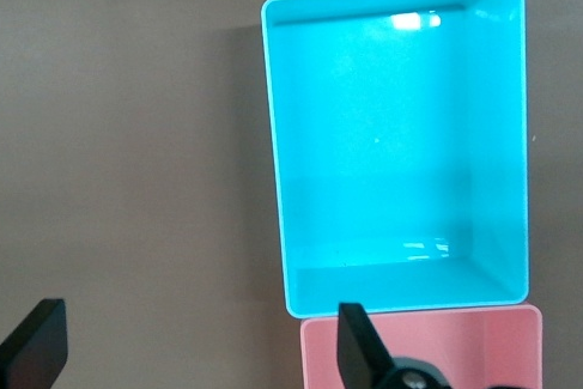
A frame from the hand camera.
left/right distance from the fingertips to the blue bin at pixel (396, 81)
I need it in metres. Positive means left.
-0.201

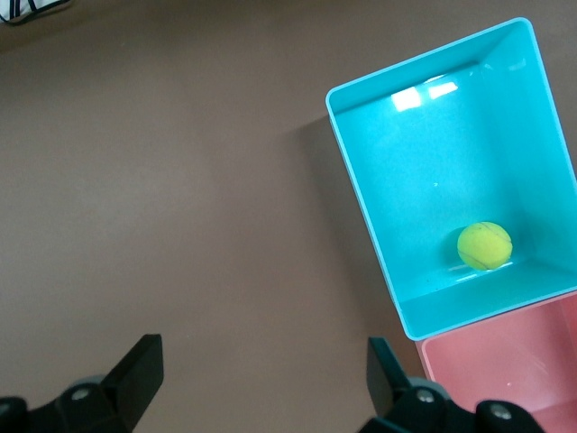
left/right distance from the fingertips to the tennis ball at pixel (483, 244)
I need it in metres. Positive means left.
-0.266

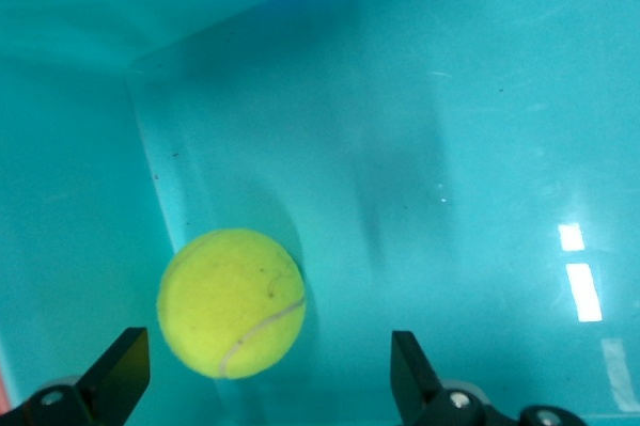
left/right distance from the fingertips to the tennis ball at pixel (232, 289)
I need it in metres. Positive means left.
+0.017

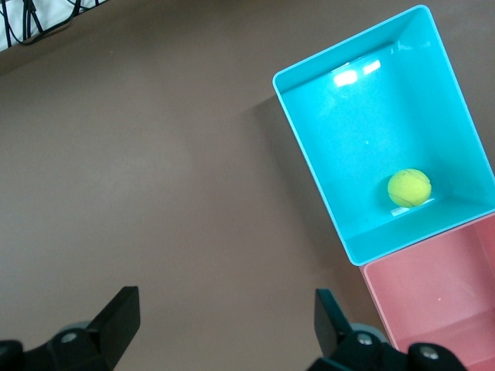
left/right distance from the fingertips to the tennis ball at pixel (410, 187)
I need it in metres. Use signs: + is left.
-0.277

